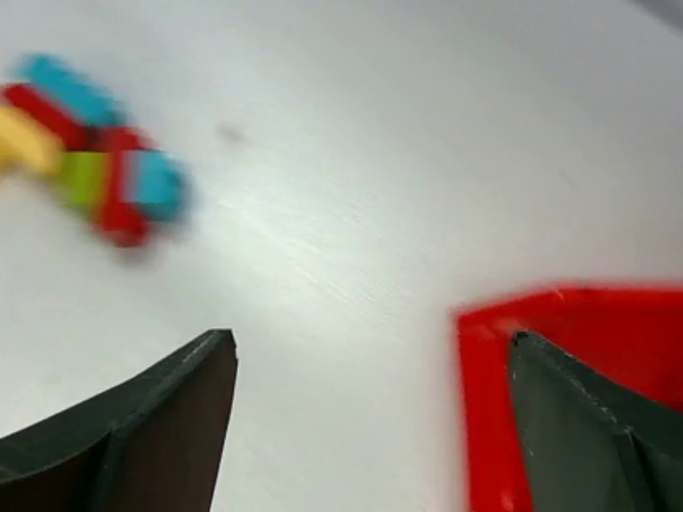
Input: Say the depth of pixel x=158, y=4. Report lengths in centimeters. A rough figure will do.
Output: 44 cm
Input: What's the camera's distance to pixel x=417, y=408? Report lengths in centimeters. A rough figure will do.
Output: 36 cm
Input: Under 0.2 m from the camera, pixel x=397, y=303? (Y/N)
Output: N
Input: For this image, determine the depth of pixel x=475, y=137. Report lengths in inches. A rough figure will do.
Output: 16 in
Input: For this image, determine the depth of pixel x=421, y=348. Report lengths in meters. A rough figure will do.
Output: 0.37 m
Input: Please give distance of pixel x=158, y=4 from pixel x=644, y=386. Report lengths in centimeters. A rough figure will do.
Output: 39 cm
